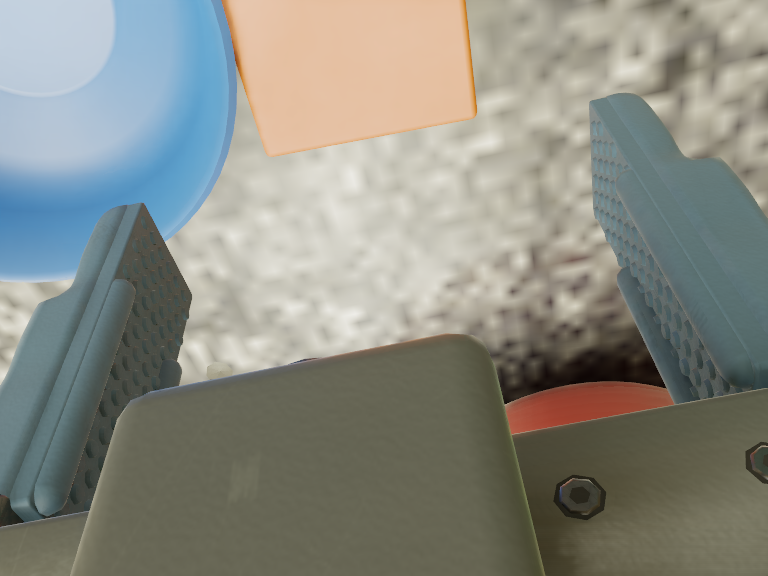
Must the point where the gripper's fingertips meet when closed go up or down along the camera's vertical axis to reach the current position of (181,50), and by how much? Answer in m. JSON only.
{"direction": "up", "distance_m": 0.052}

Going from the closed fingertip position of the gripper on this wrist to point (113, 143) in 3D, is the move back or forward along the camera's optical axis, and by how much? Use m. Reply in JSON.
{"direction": "forward", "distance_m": 0.074}

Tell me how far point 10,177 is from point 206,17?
98 mm

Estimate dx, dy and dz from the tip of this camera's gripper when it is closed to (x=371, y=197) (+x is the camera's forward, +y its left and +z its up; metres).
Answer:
(0.110, 0.002, 0.016)

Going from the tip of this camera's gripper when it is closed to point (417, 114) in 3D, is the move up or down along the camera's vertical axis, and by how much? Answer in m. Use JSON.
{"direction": "up", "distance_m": 0.029}

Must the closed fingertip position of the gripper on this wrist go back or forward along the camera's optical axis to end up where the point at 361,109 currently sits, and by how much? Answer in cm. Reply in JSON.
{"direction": "forward", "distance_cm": 3.3}

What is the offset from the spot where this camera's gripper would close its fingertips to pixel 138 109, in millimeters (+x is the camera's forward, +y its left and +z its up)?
(68, 76, 38)

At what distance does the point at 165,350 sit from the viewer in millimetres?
147

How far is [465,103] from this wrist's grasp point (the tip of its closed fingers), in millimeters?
52

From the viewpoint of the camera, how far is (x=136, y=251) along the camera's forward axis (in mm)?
144

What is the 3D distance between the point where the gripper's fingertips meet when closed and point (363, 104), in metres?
0.04

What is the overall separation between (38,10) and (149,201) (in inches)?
2.52

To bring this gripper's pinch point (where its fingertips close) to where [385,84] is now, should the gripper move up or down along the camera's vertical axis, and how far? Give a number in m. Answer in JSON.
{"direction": "up", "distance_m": 0.035}

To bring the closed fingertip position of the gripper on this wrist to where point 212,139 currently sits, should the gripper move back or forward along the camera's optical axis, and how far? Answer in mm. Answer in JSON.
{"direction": "forward", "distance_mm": 38}

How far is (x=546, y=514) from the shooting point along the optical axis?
6.7cm

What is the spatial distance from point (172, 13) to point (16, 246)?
0.285 feet

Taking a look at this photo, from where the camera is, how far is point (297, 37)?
177 millimetres

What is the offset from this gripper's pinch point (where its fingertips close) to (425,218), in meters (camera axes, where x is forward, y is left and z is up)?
(0.117, -0.018, 0.009)

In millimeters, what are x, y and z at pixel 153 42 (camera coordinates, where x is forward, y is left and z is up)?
(213, 69, 74)

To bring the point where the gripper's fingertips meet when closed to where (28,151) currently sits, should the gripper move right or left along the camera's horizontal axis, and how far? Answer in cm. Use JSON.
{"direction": "left", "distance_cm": 11.4}
